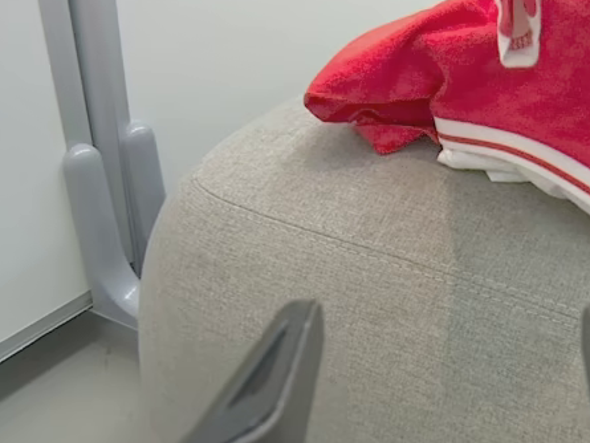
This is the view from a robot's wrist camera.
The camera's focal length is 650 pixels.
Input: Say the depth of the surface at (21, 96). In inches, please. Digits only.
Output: 24.2
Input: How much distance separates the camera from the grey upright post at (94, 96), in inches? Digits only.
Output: 26.8
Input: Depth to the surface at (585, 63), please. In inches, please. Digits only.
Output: 12.4
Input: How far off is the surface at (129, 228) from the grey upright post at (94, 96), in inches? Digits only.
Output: 5.7
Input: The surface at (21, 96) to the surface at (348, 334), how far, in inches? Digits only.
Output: 15.9
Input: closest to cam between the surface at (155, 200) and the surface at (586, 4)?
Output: surface at (586, 4)
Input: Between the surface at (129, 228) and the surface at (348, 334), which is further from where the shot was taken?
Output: surface at (129, 228)
